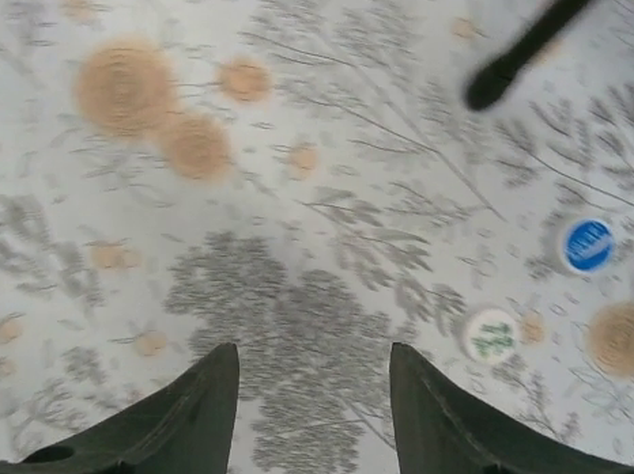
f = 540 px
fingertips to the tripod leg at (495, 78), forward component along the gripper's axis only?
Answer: 13.9 centimetres
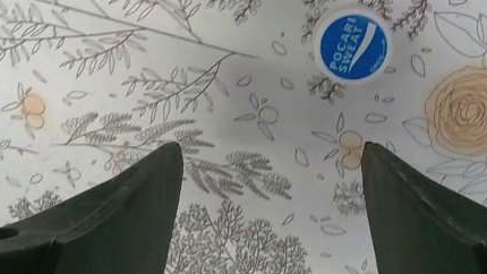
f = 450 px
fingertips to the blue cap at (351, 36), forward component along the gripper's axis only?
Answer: 4.1 centimetres
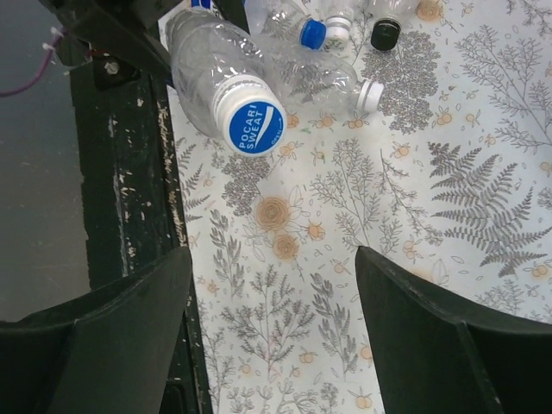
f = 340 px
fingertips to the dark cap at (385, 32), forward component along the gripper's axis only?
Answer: 31.2 centimetres
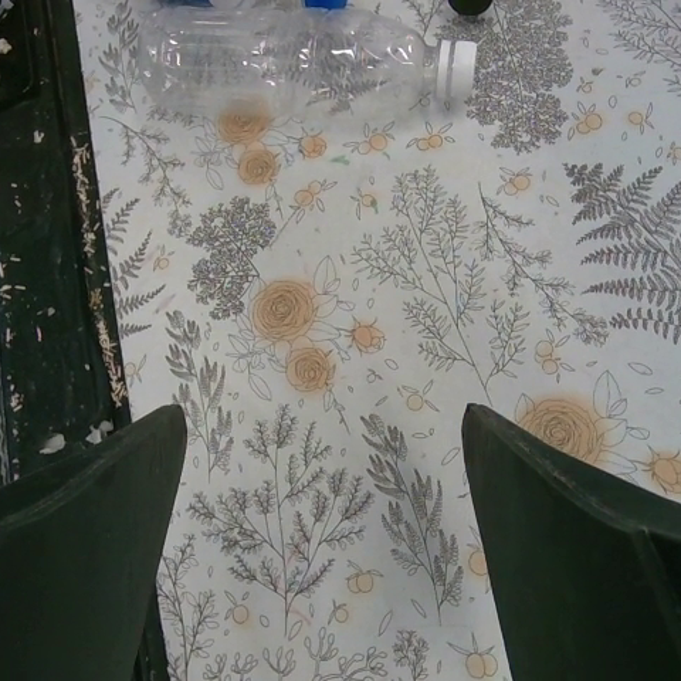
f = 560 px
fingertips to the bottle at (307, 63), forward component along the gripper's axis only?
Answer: 32.4 centimetres
